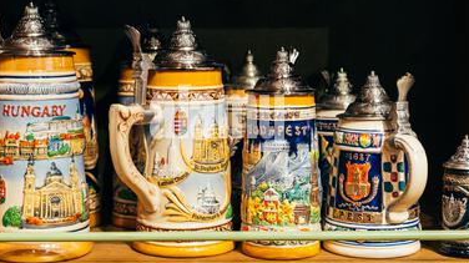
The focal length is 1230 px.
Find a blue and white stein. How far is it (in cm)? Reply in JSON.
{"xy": [376, 173], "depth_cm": 115.0}
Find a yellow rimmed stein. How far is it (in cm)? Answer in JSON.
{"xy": [34, 143], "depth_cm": 112.6}
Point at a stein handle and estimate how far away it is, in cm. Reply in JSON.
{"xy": [125, 157], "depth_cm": 112.8}
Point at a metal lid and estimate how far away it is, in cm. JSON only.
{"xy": [26, 38], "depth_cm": 113.4}
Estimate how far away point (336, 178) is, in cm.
117.1
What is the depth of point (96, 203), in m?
1.255
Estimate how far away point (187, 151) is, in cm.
115.1
